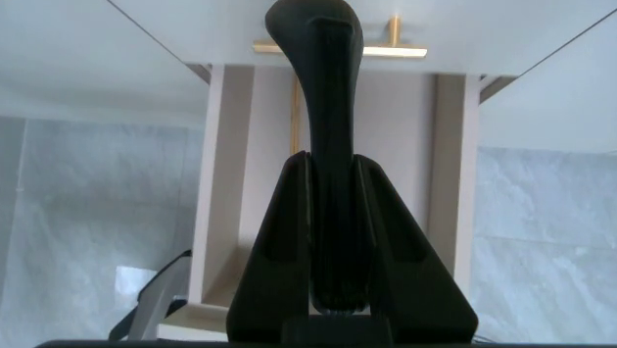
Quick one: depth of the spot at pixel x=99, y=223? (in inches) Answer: 41.4
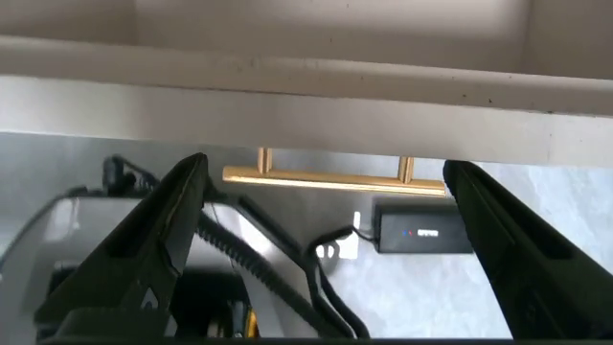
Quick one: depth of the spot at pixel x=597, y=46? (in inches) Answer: 7.5
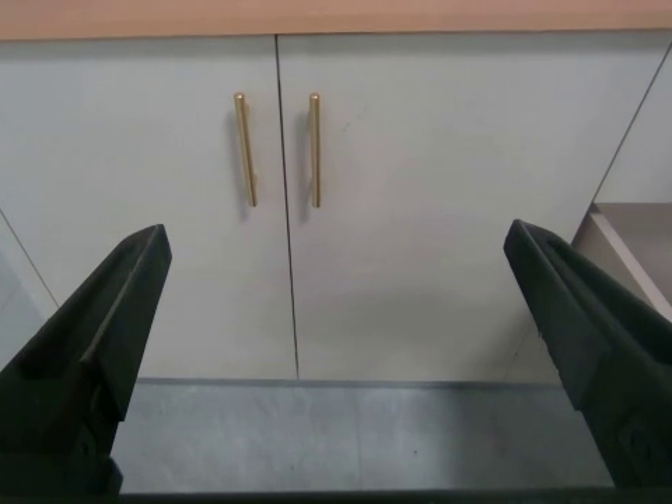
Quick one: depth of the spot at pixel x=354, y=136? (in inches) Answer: 22.1
